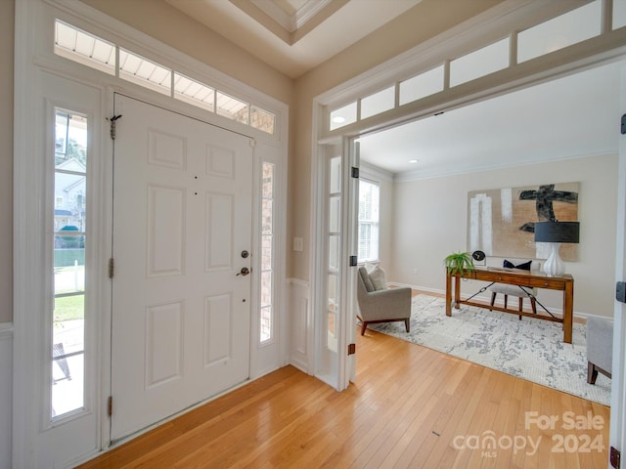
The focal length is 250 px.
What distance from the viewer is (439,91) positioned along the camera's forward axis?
5.32 ft

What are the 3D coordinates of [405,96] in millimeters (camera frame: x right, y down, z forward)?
(654, -979, 1793)

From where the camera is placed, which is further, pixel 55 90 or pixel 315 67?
pixel 315 67

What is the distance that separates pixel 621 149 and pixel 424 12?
4.38 ft

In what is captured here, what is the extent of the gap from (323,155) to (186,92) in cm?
115

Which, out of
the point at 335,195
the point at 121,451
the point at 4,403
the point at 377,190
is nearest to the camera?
the point at 4,403

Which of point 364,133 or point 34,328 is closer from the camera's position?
point 34,328

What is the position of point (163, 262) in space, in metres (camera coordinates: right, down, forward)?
(-1.01, 0.19, 1.72)

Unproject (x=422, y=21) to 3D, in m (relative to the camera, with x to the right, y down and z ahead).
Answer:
(0.70, -1.37, 1.64)

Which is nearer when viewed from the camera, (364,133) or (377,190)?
(364,133)

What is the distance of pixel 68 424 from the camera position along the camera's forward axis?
139 cm

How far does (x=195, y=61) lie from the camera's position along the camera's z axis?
5.97 feet

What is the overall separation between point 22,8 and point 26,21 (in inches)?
2.2

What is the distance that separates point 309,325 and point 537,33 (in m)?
2.45

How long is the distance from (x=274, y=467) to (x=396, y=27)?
2884mm

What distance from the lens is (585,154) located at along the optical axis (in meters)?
4.07

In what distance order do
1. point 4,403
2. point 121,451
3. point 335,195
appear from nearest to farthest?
point 4,403 < point 121,451 < point 335,195

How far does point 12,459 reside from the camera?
124 centimetres

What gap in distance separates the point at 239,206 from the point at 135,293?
930 mm

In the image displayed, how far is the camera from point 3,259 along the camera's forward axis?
1.22 metres

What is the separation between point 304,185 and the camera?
2.41 meters

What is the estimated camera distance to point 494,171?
4.93m

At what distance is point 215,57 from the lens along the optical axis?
6.35 ft
